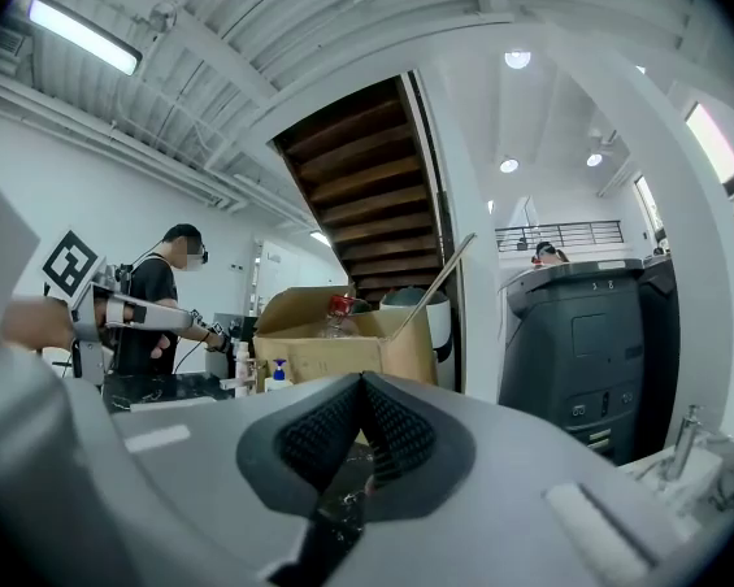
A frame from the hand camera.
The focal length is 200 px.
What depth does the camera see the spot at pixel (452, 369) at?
~124.5 cm
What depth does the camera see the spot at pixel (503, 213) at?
~480.7 cm
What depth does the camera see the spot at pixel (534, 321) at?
~57.3 cm
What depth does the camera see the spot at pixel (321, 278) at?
~389.9 cm
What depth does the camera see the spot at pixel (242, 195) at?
~202.7 cm
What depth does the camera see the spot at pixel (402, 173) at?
~148.0 cm
